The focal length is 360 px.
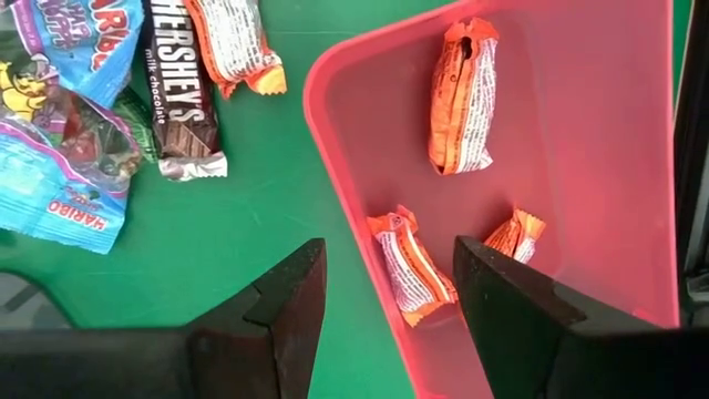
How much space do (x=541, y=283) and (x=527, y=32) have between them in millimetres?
153

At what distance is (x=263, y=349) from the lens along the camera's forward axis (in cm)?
5.4

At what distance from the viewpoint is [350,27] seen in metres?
0.169

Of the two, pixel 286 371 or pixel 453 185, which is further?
pixel 453 185

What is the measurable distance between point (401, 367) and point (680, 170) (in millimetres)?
209

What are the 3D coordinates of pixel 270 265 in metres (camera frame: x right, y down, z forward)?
(-0.047, 0.037, 0.204)

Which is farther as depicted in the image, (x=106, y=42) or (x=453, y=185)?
(x=453, y=185)

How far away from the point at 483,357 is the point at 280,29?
0.156m

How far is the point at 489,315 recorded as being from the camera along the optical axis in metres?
0.084

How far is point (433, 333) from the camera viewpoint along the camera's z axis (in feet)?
0.752

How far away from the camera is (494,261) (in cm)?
8.6

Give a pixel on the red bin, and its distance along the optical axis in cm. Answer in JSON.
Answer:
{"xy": [599, 166], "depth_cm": 17.8}

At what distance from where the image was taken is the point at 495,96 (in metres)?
0.187

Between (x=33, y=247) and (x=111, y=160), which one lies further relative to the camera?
(x=33, y=247)

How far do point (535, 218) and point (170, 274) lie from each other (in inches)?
8.20

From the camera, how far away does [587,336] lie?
0.055m

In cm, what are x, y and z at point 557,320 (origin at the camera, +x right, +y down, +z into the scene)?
(3.4, 2.0, 6.0)

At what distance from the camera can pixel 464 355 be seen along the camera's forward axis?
23.9 cm
